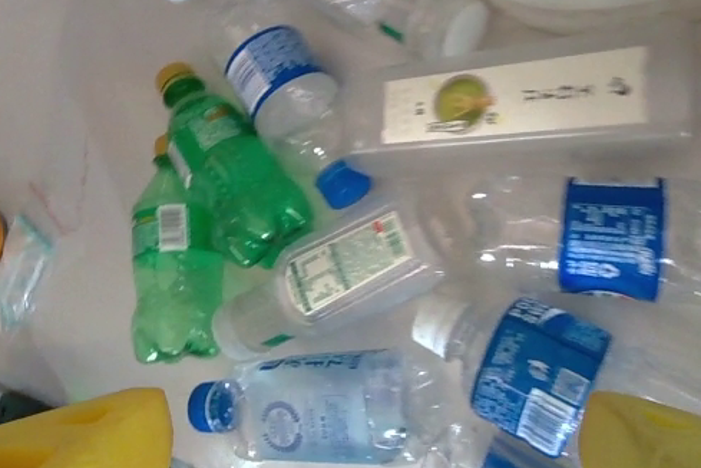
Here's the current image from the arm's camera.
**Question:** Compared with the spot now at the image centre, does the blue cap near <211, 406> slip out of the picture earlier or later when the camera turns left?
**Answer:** later

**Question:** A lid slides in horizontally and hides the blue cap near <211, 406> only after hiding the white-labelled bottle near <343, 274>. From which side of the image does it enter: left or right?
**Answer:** right

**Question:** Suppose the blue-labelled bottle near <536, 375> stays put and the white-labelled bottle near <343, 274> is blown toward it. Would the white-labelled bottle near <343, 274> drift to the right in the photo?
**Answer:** yes

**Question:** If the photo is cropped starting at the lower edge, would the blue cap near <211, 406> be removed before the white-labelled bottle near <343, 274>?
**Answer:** yes

